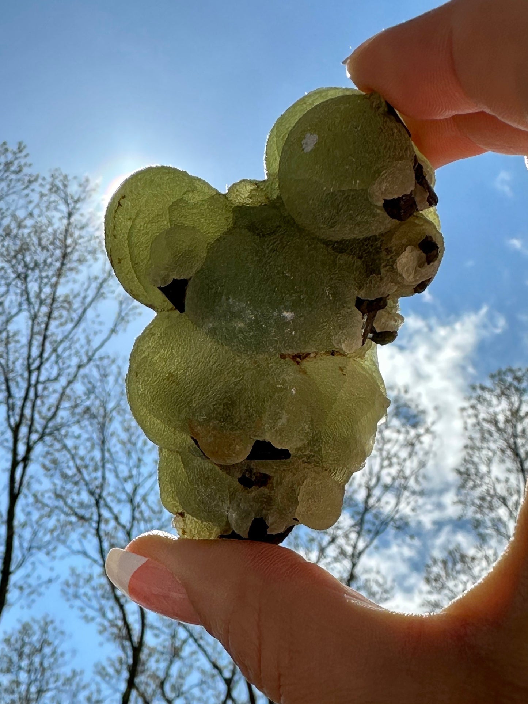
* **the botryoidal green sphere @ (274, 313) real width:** 43 millimeters
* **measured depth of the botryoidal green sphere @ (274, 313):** 113 millimeters
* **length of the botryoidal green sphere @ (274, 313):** 70 millimeters
